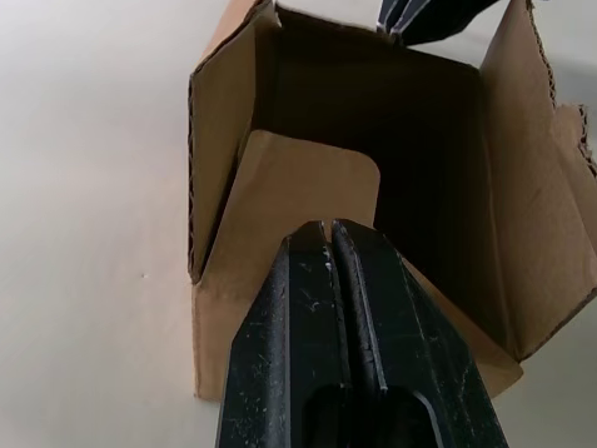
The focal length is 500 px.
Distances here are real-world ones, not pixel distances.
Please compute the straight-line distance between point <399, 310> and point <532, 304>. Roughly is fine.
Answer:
0.05 meters
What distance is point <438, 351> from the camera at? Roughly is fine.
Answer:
0.06 meters
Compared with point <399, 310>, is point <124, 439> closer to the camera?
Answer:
No
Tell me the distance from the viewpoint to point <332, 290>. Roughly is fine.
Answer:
0.07 meters
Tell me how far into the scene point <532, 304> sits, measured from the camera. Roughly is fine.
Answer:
0.10 meters
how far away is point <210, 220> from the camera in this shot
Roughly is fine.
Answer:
0.11 meters
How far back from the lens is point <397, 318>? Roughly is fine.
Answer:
0.07 meters
